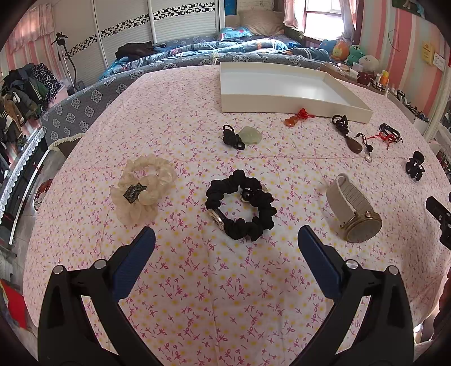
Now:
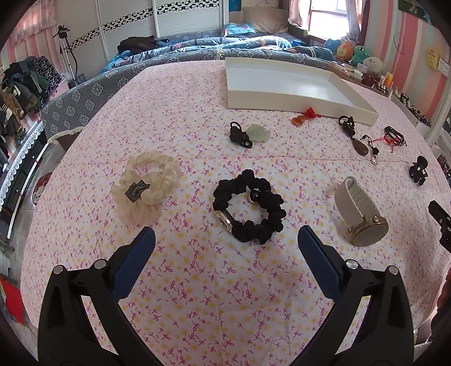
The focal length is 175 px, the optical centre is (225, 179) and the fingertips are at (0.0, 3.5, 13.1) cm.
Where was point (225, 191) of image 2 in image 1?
[217, 191]
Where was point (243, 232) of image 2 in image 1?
[235, 230]
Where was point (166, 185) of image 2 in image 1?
[161, 186]
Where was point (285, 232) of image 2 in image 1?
[276, 229]
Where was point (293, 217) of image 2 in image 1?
[285, 215]
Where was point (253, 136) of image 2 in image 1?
[245, 138]
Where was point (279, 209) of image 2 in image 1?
[269, 207]
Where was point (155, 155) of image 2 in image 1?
[151, 159]
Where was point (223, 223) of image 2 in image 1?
[215, 221]
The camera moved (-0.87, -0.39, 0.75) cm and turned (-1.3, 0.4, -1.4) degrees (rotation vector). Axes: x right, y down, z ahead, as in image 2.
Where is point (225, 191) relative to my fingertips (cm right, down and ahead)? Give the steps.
In image 1: (217, 191)
Lens distortion: small
With the camera's turn undone = (217, 191) rotated by (1.3, -0.4, 1.4) degrees = (216, 187)
Shift in x = 216 - 225 = -9 px, too small to triangulate
Depth ≈ 15.5 cm
Right of the camera = (x - centre x) * depth / focal length = (225 - 225) * 15.5 / 175 = 0.0 cm
Down from the camera = (y - centre y) * depth / focal length = (191 - 179) * 15.5 / 175 = 1.1 cm
From the fingertips = (right, down, depth) - fingertips = (0.0, 1.1, 15.5) - (0.0, 3.5, 13.1) = (0.0, -2.4, 2.4) cm
Between the fingers? no
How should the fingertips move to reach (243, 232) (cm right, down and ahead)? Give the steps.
In image 1: (235, 230)
Lens distortion: too large to triangulate
Depth ≈ 13.9 cm
Right of the camera ≈ 1.5 cm
Down from the camera ≈ 4.4 cm
From the fingertips = (right, down, depth) - fingertips = (1.5, 4.4, 13.9) - (0.0, 3.5, 13.1) = (1.5, 0.9, 0.8) cm
Between the fingers? maybe
